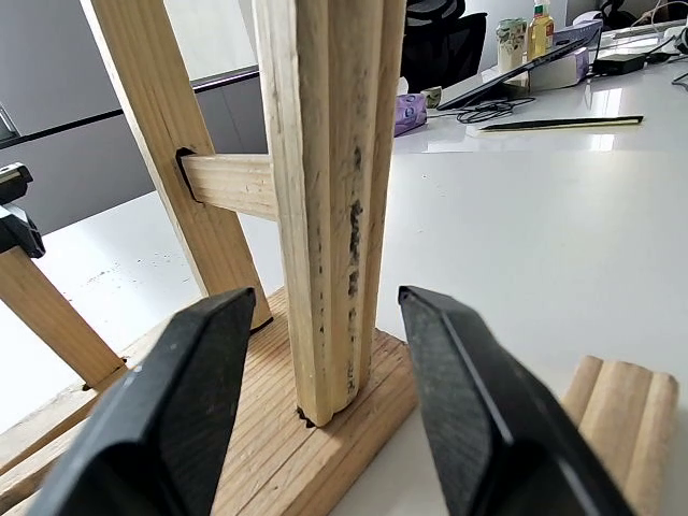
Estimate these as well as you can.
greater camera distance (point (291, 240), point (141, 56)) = Point (141, 56)
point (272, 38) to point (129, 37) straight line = 0.129 m
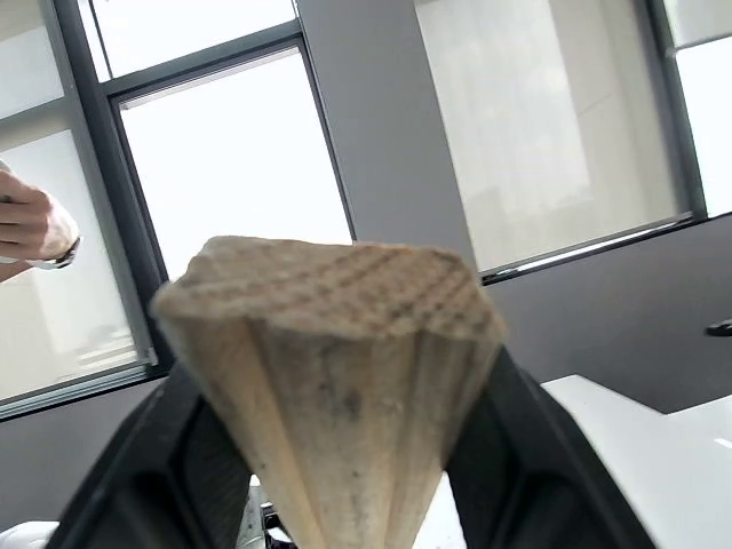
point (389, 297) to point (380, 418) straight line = 0.022 m
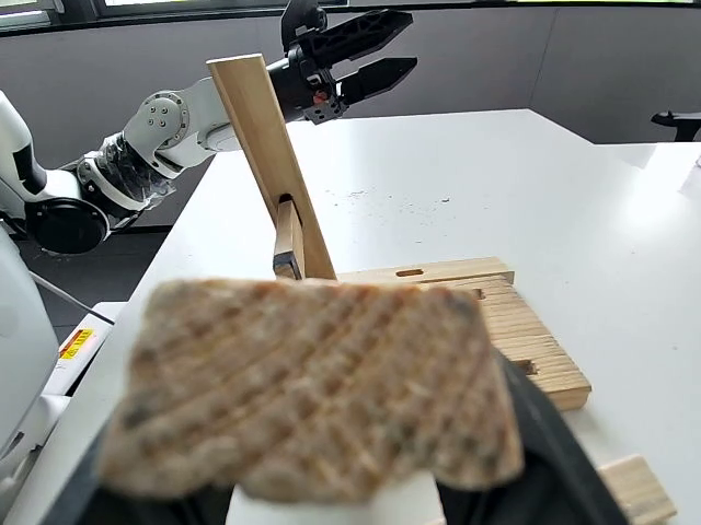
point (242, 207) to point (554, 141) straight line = 0.644 m
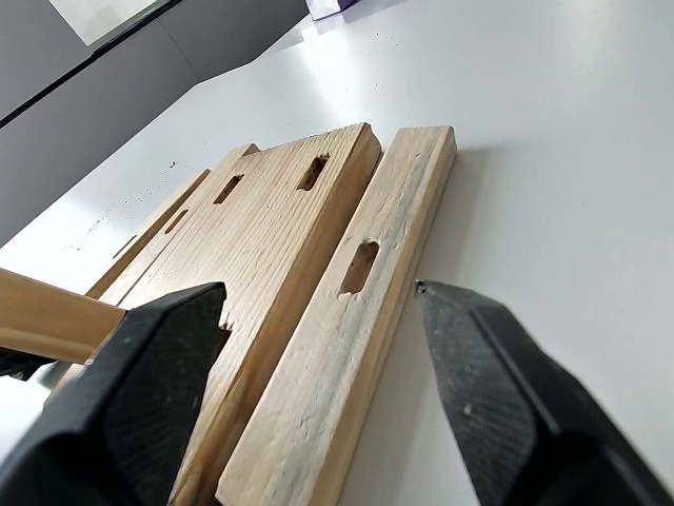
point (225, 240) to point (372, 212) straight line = 0.096 m
